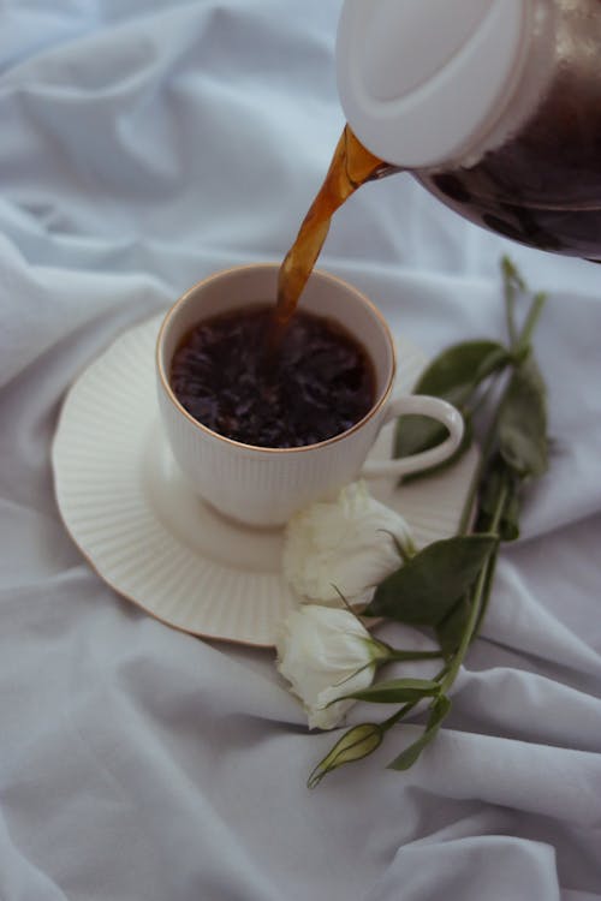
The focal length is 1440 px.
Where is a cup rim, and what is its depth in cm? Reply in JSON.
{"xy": [259, 447], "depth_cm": 48.5}
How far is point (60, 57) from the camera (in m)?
0.63
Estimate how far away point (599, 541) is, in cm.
55.1
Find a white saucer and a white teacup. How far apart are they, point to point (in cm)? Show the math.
White saucer: pixel (174, 521), depth ≈ 53.3 cm
White teacup: pixel (289, 467), depth ≈ 48.6 cm
Gap across the image ≈ 4.7 cm
Depth gap = 53.3 − 48.6 = 4.7 cm
Distance = √(gap across the image² + depth gap²) = √(4.7² + 4.7²) = 6.6 cm
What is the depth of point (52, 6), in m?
0.65
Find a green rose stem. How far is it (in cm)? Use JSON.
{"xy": [489, 514], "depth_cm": 54.5}
